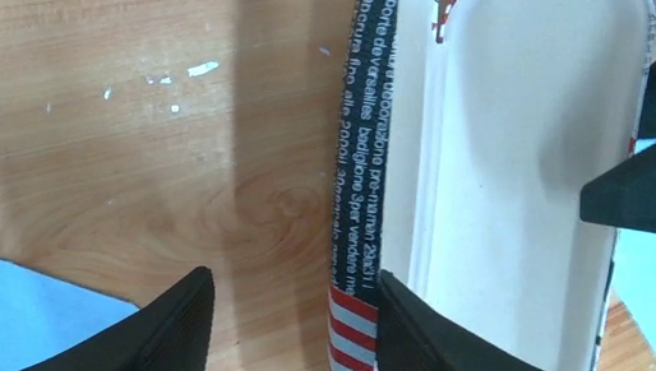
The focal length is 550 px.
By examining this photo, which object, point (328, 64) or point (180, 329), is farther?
point (328, 64)

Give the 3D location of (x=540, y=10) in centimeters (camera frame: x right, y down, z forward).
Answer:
(6.2, -5.1, 16.8)

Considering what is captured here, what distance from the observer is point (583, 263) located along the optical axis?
173mm

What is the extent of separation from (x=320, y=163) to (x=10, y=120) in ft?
0.292

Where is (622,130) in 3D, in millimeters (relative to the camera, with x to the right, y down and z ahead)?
(87, -16, 169)

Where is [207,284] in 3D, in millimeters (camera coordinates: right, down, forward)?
(-30, 25, 136)

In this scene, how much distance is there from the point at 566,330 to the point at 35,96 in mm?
167

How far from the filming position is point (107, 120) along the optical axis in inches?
5.60

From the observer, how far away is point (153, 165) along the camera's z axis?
0.151 metres

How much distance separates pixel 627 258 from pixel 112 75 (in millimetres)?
243

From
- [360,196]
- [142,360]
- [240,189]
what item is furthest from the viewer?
[240,189]

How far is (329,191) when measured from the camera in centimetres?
18.0

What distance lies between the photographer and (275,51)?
162 millimetres

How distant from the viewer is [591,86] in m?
0.170

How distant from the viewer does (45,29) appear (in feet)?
0.430

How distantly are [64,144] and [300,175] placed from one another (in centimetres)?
7.0

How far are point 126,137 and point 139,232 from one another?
0.027 metres

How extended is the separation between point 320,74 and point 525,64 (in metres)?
0.062

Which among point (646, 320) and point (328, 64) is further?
point (646, 320)

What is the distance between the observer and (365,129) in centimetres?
14.0

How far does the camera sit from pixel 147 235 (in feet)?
0.504

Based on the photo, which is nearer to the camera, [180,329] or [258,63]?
[180,329]

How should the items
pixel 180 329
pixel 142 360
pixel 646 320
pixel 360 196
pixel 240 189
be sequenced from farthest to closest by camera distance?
pixel 646 320, pixel 240 189, pixel 360 196, pixel 180 329, pixel 142 360
